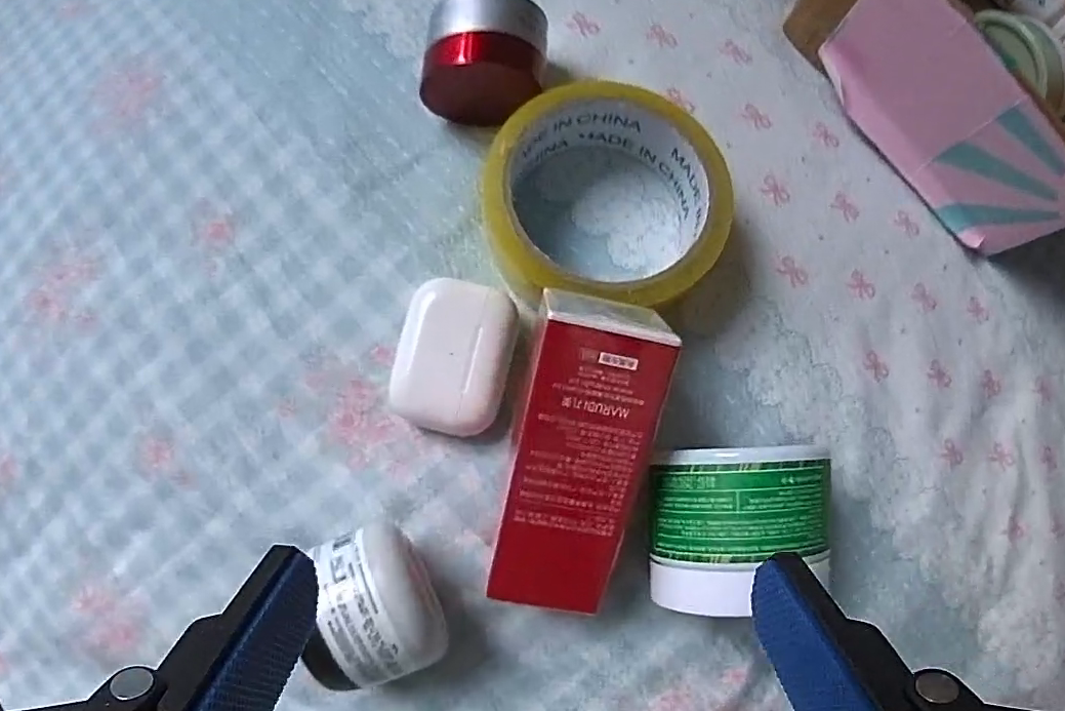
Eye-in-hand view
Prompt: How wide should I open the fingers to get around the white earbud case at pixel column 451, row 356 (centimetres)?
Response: Around 4.5cm across.

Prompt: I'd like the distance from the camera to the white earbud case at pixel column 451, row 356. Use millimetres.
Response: I'd estimate 244mm.

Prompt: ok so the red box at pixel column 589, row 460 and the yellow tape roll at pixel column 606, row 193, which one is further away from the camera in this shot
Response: Farther: the yellow tape roll

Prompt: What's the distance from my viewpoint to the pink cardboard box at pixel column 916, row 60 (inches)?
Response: Somewhere near 8.2in.

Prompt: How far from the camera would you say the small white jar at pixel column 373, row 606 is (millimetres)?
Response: 201mm.

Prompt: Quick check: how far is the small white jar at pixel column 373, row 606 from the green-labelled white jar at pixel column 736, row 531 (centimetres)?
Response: Estimated: 12.4cm.

